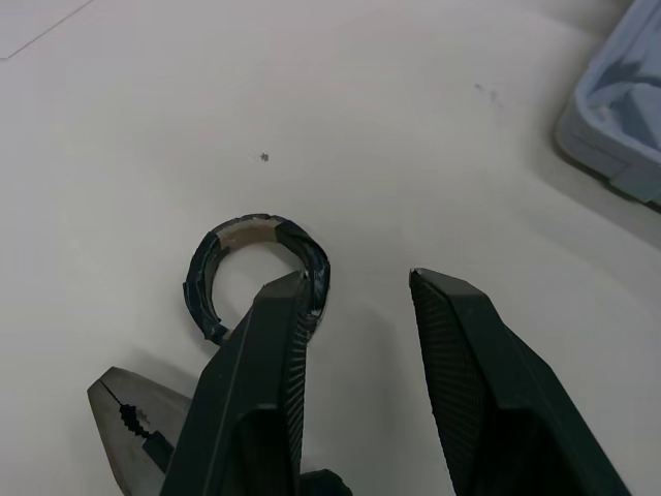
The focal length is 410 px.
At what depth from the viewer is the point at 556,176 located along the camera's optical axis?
0.472 ft

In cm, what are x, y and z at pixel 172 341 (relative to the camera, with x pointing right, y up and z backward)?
(-4.8, -2.7, -12.3)

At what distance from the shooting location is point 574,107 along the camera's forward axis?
135 millimetres

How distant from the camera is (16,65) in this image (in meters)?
0.191

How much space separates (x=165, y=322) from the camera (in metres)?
0.126

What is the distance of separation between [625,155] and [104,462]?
0.593 ft

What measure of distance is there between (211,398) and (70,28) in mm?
225

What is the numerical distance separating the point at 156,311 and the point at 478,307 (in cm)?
9.9

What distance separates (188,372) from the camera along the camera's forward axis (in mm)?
118

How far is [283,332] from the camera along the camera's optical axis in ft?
0.224

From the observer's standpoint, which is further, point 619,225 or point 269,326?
point 619,225

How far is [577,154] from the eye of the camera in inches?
5.51

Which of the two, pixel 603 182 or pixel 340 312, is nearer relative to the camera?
pixel 340 312

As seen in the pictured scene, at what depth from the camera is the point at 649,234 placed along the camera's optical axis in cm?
13.2

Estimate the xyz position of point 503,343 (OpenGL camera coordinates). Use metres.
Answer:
(0.028, -0.014, -0.065)

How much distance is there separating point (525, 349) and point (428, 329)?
0.025m

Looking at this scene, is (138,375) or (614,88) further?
(614,88)
